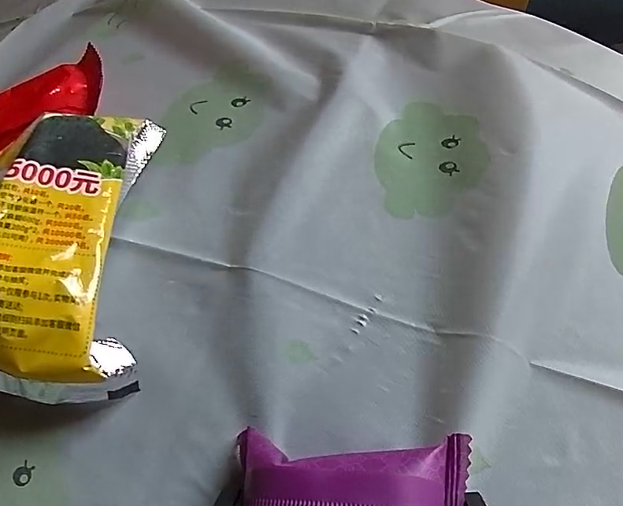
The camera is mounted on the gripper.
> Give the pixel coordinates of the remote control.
not in view
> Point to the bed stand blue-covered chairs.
bed stand blue-covered chairs not found
> What depth would a depth sensor at the camera report for pixel [509, 200]? Round it.
17 cm
> I'd like to know the distance between pixel [343, 461] and pixel [583, 367]. Round it.
9 cm
> Where in the image do you see a yellow packet, and how far from the camera (in centimetres)?
[38, 267], 12 cm
